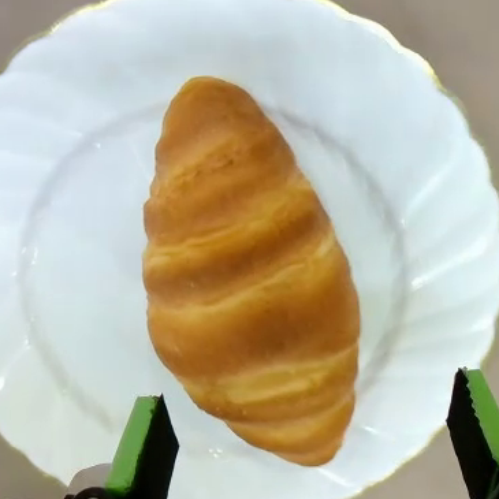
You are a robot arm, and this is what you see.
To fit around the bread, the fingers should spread 64 mm.
